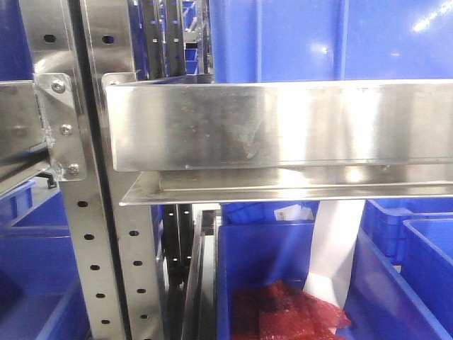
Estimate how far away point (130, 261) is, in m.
0.486
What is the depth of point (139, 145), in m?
0.282
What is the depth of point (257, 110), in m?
0.279
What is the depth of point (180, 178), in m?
0.323
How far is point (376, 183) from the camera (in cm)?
33.0
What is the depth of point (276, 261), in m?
0.920
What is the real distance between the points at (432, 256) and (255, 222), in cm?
42.4
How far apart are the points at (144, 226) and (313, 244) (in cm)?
56.0
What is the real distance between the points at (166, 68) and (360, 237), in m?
0.697
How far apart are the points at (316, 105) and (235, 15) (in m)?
0.096
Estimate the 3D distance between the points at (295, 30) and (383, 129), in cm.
10.8
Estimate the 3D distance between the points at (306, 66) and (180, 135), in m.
0.117
